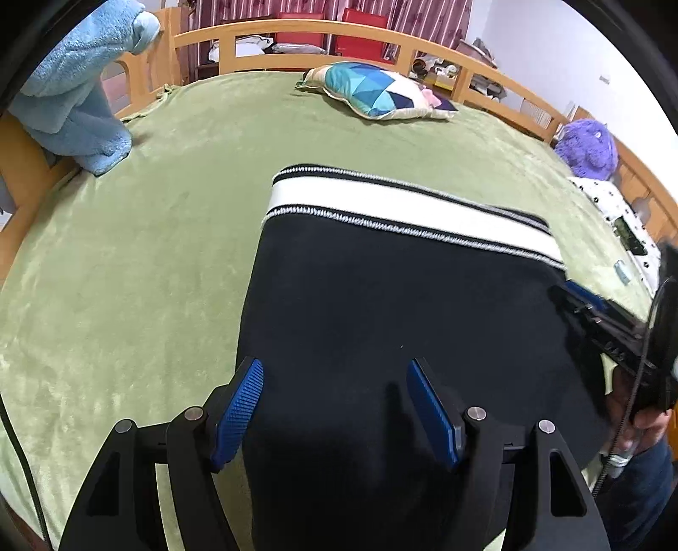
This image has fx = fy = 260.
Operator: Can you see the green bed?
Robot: Yes
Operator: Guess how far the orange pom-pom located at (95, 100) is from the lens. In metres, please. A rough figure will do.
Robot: No orange pom-pom in view, so I can't say.
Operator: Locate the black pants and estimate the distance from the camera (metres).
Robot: (402, 304), 0.15 meters
